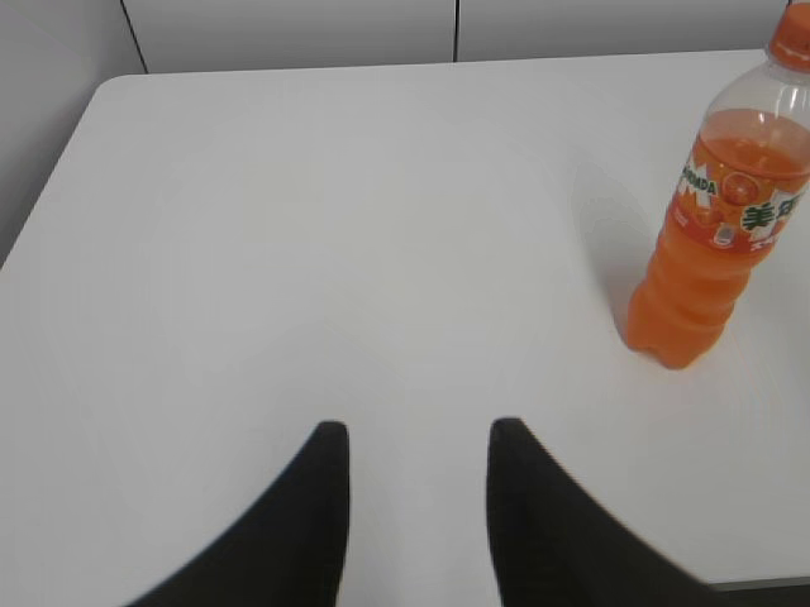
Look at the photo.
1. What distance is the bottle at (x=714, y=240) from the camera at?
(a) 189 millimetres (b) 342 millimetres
(b)
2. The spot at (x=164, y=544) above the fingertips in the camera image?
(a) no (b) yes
(a)
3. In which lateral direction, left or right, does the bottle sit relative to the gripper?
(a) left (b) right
(b)
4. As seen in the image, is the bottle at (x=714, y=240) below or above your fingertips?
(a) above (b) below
(a)
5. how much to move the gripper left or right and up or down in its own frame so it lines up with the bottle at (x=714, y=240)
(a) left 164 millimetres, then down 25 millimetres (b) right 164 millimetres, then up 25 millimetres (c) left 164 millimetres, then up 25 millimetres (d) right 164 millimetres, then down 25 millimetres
(d)
